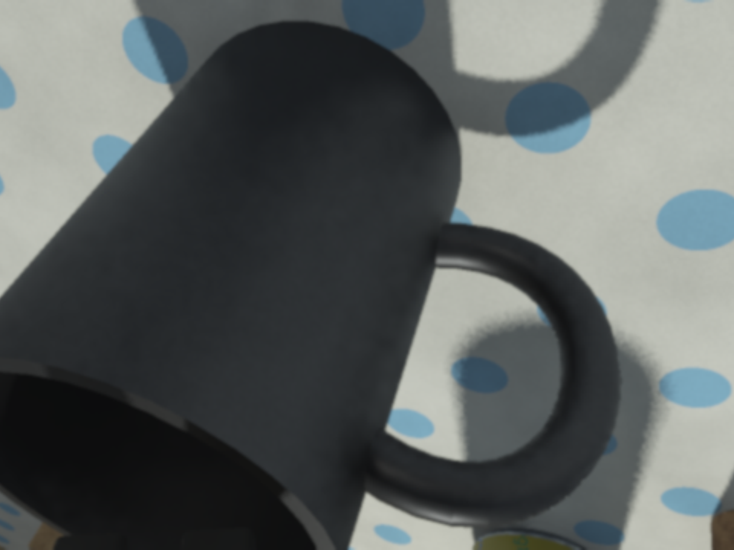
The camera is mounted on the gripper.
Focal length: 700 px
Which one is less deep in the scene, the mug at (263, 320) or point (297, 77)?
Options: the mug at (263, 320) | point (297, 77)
the mug at (263, 320)
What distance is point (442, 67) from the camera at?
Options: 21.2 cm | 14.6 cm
14.6 cm
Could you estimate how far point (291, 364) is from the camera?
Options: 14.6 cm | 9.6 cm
9.6 cm
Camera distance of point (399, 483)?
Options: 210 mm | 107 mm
107 mm
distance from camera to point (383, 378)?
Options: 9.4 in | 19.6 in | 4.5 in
4.5 in
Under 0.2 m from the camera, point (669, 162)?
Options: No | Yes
Yes
